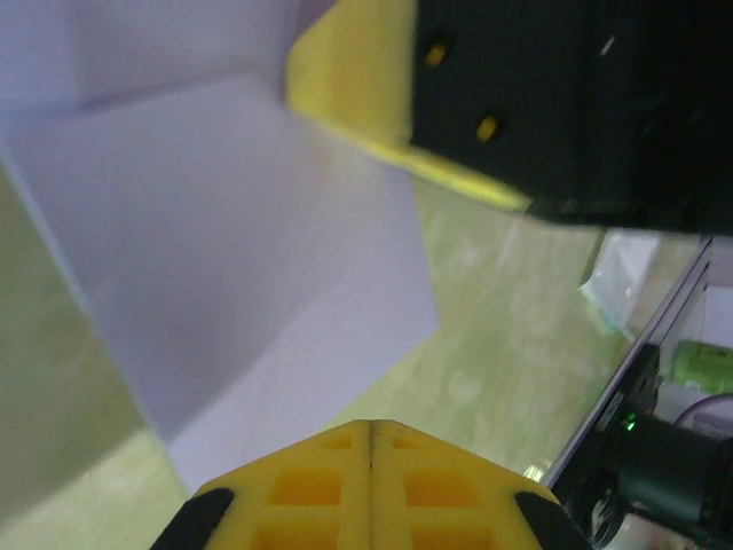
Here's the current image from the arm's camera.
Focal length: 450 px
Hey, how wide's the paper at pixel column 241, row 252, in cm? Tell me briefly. Somewhere near 8.4 cm.
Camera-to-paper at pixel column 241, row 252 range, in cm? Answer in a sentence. That's 10.9 cm.
